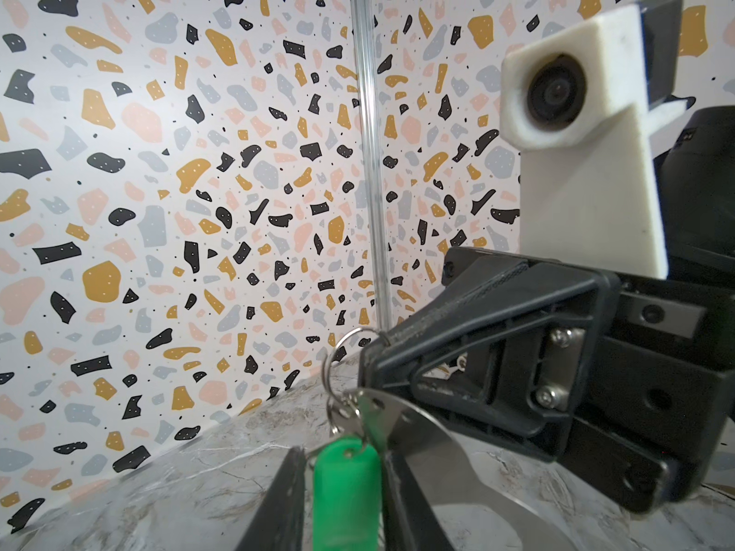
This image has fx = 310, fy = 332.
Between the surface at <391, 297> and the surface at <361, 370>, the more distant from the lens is the surface at <391, 297>.
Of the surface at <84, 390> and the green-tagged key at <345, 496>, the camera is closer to the green-tagged key at <345, 496>.
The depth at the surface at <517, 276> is 11 centimetres.
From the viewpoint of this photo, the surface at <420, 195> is 77 centimetres away.
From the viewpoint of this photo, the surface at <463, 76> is 64 centimetres away.
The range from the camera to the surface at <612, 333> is 12 centimetres.
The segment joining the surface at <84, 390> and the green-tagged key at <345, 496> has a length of 64 centimetres.
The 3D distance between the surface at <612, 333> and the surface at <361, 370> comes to 9 centimetres.
